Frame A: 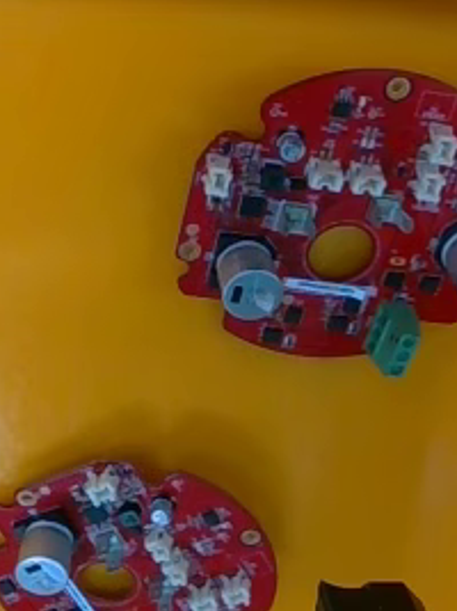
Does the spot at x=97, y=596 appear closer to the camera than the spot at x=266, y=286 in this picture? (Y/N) N.
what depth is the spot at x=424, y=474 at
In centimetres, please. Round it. Around 31 centimetres.
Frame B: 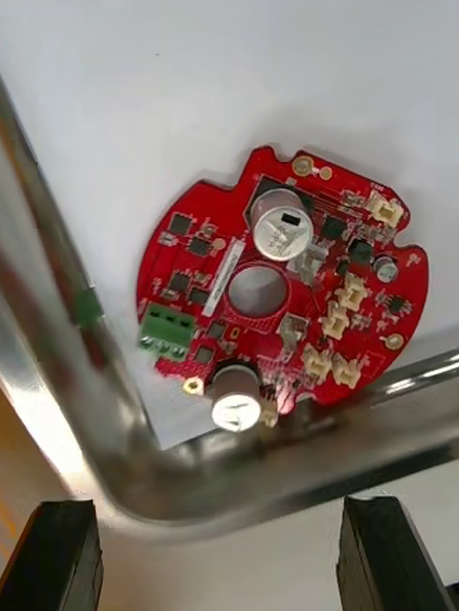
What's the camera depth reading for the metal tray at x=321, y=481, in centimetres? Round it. Around 19 centimetres.
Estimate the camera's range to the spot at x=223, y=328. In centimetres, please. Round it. Around 18 centimetres.
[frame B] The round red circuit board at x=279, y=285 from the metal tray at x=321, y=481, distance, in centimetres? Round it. Around 7 centimetres.
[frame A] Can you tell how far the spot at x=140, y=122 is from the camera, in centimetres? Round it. Around 23 centimetres.
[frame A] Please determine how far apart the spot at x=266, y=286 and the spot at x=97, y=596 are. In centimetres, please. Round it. Around 13 centimetres.
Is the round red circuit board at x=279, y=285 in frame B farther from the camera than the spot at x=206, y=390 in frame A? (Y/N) N.
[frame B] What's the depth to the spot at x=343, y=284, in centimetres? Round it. Around 17 centimetres.
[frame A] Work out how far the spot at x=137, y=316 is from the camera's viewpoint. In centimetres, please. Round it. Around 26 centimetres.
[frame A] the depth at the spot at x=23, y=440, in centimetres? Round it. Around 28 centimetres.
